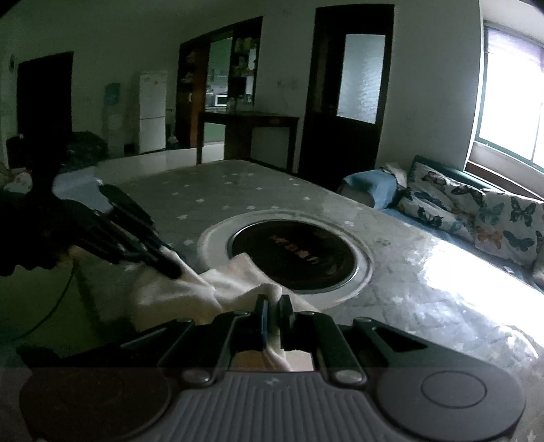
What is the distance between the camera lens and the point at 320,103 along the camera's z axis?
7.900 feet

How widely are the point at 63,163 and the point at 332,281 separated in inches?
16.04

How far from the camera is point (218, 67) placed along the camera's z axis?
3606 millimetres

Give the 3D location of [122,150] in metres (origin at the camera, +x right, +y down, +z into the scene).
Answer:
(-2.473, -1.208, 3.627)

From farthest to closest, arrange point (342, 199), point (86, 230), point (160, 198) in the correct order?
point (342, 199) → point (160, 198) → point (86, 230)

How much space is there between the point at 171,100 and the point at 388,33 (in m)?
3.601

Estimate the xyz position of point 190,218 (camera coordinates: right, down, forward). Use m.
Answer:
(-0.174, -0.007, 0.529)

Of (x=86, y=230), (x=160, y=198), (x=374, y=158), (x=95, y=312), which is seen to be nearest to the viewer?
(x=86, y=230)

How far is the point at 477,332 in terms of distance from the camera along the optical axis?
281mm

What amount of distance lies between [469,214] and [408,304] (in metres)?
1.476

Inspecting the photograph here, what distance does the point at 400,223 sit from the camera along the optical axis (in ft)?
1.988

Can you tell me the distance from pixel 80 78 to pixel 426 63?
441.8 cm

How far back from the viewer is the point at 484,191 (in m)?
1.283

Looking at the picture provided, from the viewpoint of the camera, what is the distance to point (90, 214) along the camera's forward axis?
0.701ft

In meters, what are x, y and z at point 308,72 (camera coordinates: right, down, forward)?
(0.354, -1.478, 2.223)

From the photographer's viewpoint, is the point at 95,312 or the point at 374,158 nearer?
the point at 95,312

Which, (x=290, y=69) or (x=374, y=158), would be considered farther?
(x=290, y=69)

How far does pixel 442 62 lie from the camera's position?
1.342 m

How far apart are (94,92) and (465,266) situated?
180.98 inches

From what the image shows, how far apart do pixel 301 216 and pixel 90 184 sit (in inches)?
17.78

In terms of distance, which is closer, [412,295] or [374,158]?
[412,295]

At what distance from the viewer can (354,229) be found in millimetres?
551

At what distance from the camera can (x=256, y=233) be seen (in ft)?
1.680
